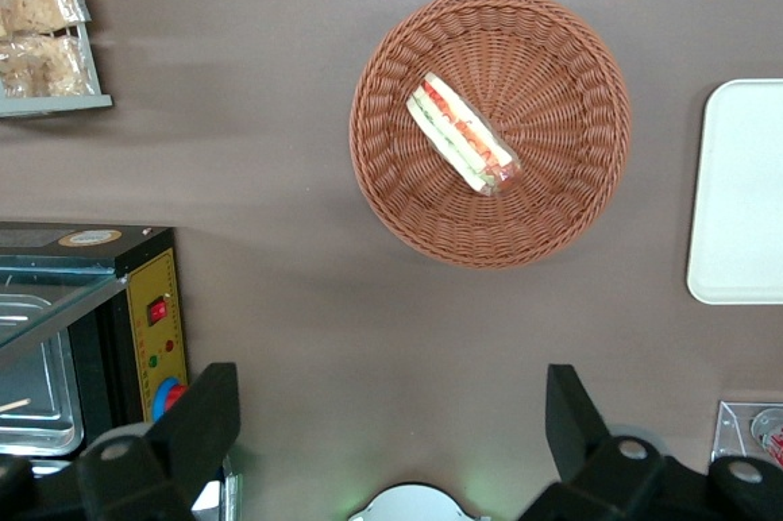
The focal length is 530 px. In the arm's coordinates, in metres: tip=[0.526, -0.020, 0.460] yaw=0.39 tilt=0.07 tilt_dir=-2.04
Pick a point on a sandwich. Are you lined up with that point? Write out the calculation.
Sandwich: at (462, 135)
Where the gripper would land: (443, 166)
Error right in the picture ≈ 0.021 m
Error up in the picture ≈ 0.042 m
Picture right, in the arm's axes = (cos(yaw), sin(yaw)) = (cos(0.39), sin(0.39)) = (0.925, 0.380)
Picture up, in the arm's axes = (-sin(yaw), cos(yaw)) = (-0.380, 0.925)
Move = error right · picture right + error up · picture up = 0.021 · (0.925, 0.380) + 0.042 · (-0.380, 0.925) = (0.003, 0.047) m
Target = tip + move = (0.526, -0.020) + (0.003, 0.047) = (0.529, 0.027) m
Length of the move = √(0.003² + 0.047²) = 0.047 m
Lined up (within 0.02 m)? 0.047 ≥ 0.02, so no
